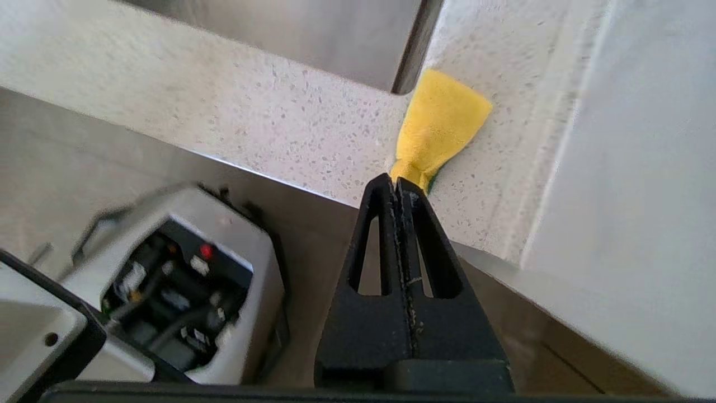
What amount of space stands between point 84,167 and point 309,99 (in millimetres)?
1325

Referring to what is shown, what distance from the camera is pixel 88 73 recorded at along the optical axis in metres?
0.323

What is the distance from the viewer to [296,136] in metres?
0.319

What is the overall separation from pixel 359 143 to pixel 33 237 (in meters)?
1.485

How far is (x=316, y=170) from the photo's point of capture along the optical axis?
12.52 inches

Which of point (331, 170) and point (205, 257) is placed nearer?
point (331, 170)

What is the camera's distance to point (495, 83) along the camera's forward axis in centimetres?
30.6

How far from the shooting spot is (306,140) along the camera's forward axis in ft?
1.047

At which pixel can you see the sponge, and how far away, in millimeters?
(442, 129), 279 millimeters

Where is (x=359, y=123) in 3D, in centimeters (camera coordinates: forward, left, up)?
(31.7, 0.0, 6.8)

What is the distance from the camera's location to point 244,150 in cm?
32.0

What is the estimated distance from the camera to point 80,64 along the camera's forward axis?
0.323 m

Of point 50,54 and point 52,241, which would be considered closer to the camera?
point 50,54

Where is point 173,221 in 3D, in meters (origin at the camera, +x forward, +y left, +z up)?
(0.996, 0.516, -0.058)

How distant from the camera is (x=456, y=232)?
30.0 cm

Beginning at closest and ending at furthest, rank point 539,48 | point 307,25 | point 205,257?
point 539,48
point 307,25
point 205,257

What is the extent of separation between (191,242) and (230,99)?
793 mm

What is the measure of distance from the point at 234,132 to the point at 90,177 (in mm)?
1260
